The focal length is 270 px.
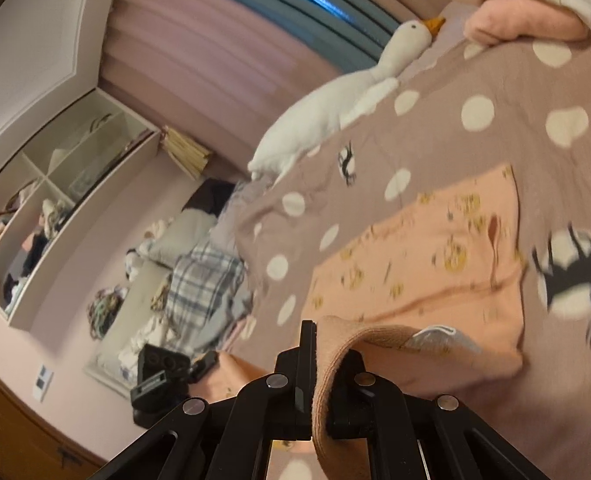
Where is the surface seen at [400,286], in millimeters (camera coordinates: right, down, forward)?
(117, 52, 283)

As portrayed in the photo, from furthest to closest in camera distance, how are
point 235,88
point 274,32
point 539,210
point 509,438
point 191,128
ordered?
point 191,128, point 235,88, point 274,32, point 539,210, point 509,438

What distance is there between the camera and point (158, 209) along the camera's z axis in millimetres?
1645

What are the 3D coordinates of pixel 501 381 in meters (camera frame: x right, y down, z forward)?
(0.134, 0.091, 0.119)

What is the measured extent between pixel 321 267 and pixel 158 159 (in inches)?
70.93

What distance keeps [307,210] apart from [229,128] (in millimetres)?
1195

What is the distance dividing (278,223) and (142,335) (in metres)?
0.784

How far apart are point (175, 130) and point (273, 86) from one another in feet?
2.309

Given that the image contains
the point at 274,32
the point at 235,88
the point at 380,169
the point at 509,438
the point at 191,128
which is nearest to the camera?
the point at 509,438

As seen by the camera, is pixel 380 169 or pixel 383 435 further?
pixel 380 169

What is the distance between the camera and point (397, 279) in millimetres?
296

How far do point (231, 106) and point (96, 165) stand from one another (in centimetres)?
101.8

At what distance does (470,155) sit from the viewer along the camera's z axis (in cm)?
30.0

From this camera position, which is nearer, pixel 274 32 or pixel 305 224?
pixel 305 224

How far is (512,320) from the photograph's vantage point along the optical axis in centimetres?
14.0

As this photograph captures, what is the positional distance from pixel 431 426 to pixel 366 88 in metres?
0.804

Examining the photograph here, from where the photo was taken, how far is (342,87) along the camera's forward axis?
2.230 ft

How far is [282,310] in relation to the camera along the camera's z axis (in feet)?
1.856

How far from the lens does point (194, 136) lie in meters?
1.676

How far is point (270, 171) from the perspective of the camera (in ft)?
2.762

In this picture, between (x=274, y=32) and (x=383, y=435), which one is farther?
(x=274, y=32)

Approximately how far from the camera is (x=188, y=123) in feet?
5.255

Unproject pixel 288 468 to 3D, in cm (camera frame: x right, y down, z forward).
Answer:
(-1.4, 25.9, 22.5)
